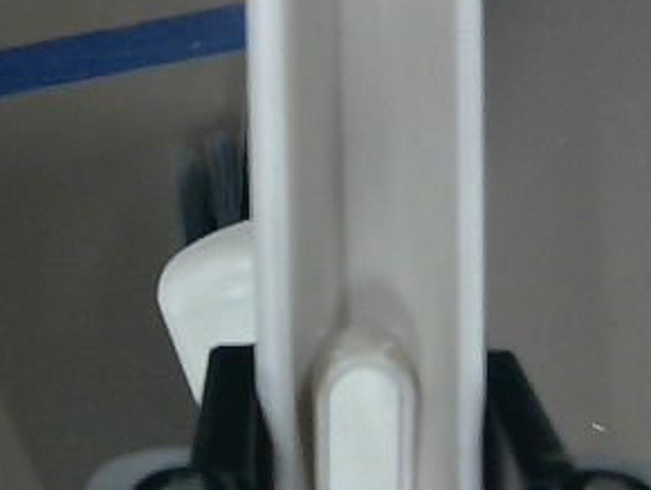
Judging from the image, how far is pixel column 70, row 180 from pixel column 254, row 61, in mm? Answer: approx. 96 mm
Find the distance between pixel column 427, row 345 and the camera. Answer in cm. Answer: approx. 14.5 cm
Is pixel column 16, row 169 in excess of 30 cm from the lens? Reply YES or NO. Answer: NO
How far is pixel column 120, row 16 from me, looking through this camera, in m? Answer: approx. 0.214 m
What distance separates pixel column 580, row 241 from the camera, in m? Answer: approx. 0.244 m
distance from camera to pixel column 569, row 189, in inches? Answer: approx. 9.4 in
